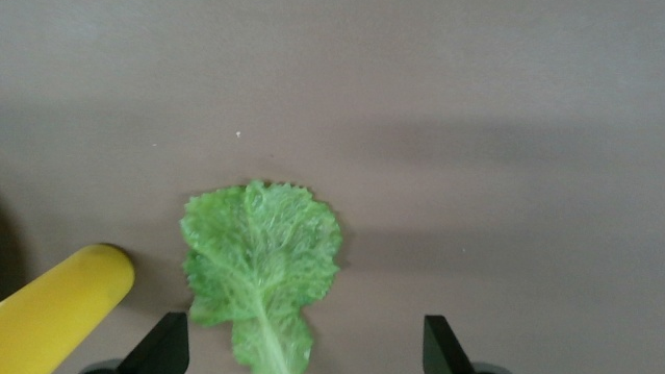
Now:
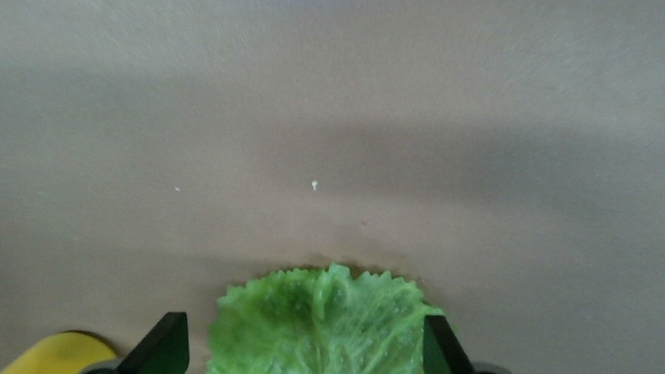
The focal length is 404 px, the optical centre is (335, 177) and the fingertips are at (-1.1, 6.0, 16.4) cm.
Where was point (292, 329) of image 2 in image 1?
[233, 222]
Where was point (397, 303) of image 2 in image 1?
[296, 202]
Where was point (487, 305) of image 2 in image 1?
[354, 199]
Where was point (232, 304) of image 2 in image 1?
[194, 208]
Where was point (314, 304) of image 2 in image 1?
[244, 206]
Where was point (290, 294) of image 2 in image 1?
[230, 202]
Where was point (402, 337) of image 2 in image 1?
[302, 223]
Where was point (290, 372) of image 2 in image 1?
[234, 248]
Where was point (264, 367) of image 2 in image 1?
[217, 245]
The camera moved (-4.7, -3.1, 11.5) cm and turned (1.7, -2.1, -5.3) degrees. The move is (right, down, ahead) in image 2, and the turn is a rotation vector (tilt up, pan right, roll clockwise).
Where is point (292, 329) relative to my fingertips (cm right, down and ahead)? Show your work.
In image 1: (233, 222)
Lens distortion: small
Without the rotation = (233, 222) rotated by (-1.7, 2.1, 5.3) degrees = (244, 225)
Parallax in y = 225 − 329 = -104 px
Pixels from centre = 225 − 177 = 48 px
Depth = (focal length × move down − pixels from centre × move ahead) / parallax = (404 × (-3.1) − 48 × 11.5) / (-104) = (-1252.4 − 552) / (-104) = -1804.4 / (-104) = 17.4 cm
Right of the camera = (x − centre x) × depth / focal length = (292 − 335) × 17.4 / 404 = -1.9 cm
Down from the camera = (y − centre y) × depth / focal length = (329 − 177) × 17.4 / 404 = 6.5 cm
Offset = (right, down, depth) − fingertips = (-1.9, 6.5, 17.4) − (-1.1, 6.0, 16.4) = (-0.8, 0.5, 1.0) cm
If I closed now, would that point be between the fingertips? maybe
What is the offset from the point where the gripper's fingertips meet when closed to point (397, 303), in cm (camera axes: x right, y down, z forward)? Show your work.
In image 1: (296, 202)
Lens distortion: small
Without the rotation = (296, 202) rotated by (-1.7, 2.1, 5.3) degrees = (308, 211)
Parallax in y = 211 − 303 = -92 px
Pixels from centre = 211 − 177 = 34 px
Depth = (focal length × move down − pixels from centre × move ahead) / parallax = (404 × (-3.1) − 34 × 11.5) / (-92) = (-1252.4 − 391) / (-92) = -1643.4 / (-92) = 17.9 cm
Right of the camera = (x − centre x) × depth / focal length = (397 − 335) × 17.9 / 404 = 2.7 cm
Down from the camera = (y − centre y) × depth / focal length = (303 − 177) × 17.9 / 404 = 5.6 cm
Offset = (right, down, depth) − fingertips = (2.7, 5.6, 17.9) − (-1.1, 6.0, 16.4) = (3.8, -0.4, 1.5) cm
If I closed now, would that point be between the fingertips? maybe
